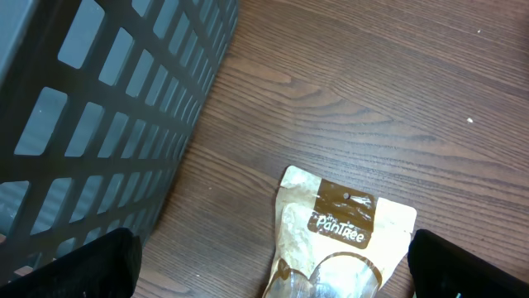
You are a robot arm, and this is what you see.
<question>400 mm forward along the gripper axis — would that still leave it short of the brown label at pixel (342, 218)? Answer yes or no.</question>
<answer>no</answer>
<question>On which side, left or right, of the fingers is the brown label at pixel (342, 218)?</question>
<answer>right</answer>
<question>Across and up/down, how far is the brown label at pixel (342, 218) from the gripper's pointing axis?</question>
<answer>87 mm right / 130 mm down</answer>
